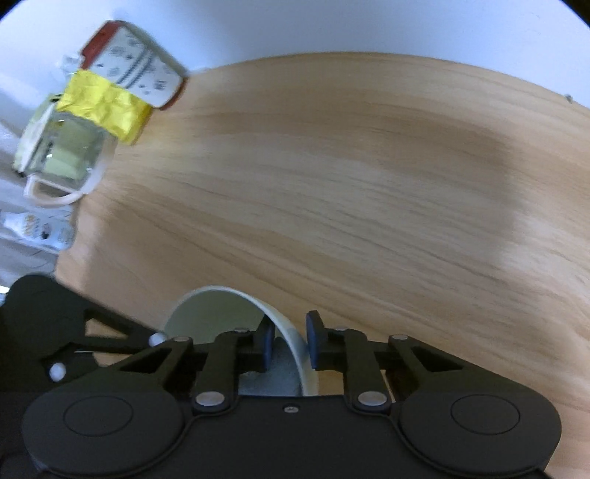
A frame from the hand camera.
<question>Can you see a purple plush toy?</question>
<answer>No</answer>
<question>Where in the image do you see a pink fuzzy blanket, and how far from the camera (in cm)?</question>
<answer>Pink fuzzy blanket not found</answer>
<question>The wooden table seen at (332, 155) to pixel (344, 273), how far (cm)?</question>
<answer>9.4</answer>
